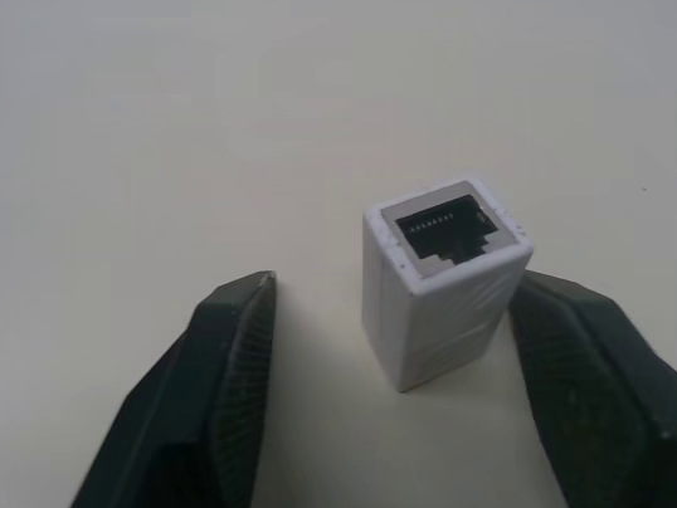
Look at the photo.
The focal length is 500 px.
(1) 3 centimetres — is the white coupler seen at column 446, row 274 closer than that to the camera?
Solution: No.
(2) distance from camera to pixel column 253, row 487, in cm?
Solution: 7.9 centimetres.
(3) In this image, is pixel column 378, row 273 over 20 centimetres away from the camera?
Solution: No.
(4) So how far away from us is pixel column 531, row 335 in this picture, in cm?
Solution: 8.8 centimetres.
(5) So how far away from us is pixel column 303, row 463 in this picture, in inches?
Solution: 3.5 inches.
